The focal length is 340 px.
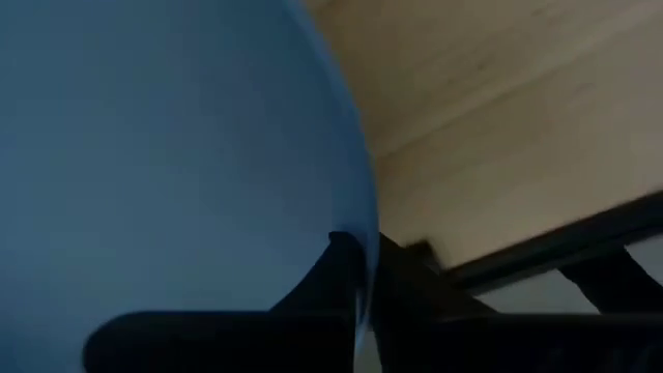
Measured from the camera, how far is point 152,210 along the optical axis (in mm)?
134

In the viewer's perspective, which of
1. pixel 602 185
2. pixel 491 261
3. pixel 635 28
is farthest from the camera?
pixel 491 261

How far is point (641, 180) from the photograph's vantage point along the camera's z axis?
0.377ft

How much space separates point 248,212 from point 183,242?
36 millimetres

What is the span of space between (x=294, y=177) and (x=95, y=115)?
2.89 inches

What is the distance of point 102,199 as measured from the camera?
0.134 m

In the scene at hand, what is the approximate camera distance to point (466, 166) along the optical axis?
0.115 metres

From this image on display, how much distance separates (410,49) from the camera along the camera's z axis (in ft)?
0.309

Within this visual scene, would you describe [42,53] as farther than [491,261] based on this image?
No

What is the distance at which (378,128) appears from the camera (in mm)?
109

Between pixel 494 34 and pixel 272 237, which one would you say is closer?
pixel 494 34

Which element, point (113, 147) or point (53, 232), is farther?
point (53, 232)

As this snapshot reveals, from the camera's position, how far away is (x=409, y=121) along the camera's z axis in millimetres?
107

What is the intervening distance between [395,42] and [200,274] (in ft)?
0.395

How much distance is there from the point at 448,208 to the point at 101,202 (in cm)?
13.8

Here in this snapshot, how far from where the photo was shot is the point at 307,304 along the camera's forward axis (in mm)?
61

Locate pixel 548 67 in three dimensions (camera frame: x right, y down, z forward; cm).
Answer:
(6.2, -3.5, 9.7)

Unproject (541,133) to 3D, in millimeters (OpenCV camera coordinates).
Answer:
(67, -18, 108)

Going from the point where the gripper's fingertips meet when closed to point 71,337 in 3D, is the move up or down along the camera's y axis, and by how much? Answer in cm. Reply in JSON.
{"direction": "down", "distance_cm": 5.7}

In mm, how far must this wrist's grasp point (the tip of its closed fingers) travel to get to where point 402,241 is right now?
34

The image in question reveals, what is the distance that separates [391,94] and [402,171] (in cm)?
2.8

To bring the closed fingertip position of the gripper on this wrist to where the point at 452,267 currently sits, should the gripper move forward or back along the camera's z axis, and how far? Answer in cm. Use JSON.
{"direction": "forward", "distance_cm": 3.5}

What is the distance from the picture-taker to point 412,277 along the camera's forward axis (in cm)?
7.3

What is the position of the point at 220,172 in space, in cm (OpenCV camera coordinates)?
(-4.1, -0.6, 12.0)

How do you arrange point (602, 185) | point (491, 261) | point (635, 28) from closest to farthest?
point (635, 28)
point (602, 185)
point (491, 261)

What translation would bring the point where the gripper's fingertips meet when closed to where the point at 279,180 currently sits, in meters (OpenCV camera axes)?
(-0.029, -0.022, 0.004)
